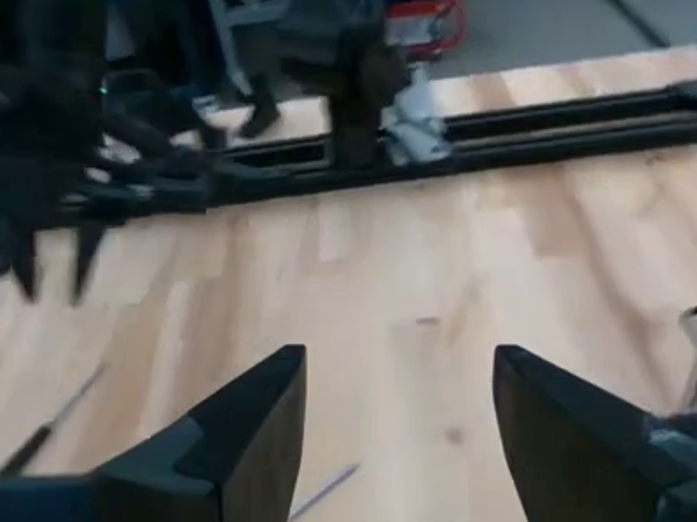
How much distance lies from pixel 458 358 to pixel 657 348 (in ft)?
0.44

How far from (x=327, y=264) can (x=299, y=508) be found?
0.21 meters

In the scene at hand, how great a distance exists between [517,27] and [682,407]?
2616 mm

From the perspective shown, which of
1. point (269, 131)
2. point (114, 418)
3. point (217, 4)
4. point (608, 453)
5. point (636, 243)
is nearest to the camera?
point (608, 453)

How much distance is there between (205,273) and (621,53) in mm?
2403

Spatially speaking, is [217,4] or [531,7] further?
[531,7]

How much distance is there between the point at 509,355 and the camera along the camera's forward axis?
10.0cm

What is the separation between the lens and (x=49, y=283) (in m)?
0.52

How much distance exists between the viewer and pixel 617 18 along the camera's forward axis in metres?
2.57

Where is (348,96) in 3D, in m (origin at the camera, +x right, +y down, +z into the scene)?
(0.000, -0.140, 0.484)

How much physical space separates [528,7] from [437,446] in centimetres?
287.3

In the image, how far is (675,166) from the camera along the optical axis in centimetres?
51.3

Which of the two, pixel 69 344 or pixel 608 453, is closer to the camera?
pixel 608 453

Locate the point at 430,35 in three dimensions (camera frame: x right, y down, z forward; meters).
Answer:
(0.352, -0.967, 2.428)

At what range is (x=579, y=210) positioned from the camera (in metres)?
0.49

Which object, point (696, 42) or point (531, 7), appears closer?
point (696, 42)

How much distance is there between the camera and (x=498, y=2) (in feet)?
9.33

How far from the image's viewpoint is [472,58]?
2.45 metres

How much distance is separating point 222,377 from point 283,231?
160 mm

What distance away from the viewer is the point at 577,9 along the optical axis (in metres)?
2.68

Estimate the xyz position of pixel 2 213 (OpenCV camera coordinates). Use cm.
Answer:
(-18.5, -2.5, 29.9)

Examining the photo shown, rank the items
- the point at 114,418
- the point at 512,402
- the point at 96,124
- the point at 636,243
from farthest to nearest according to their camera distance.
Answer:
the point at 636,243 > the point at 114,418 > the point at 96,124 > the point at 512,402

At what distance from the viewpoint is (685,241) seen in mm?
447
